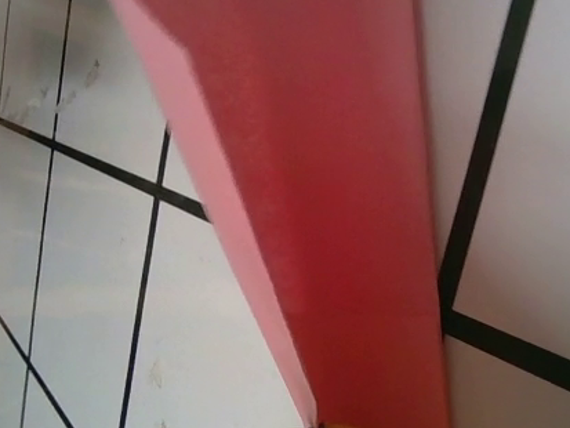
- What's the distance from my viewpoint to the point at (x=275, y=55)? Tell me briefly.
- About 4.0in from the camera.
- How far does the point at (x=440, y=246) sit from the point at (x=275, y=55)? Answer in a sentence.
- They're about 1.8in apart.
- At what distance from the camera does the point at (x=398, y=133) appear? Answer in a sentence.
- That's 3.5in.
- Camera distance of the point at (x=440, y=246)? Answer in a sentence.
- It's 3.4in away.
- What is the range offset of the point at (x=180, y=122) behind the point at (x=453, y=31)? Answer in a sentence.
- Depth difference is 2.5in.
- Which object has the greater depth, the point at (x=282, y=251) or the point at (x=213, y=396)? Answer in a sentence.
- I think the point at (x=213, y=396).
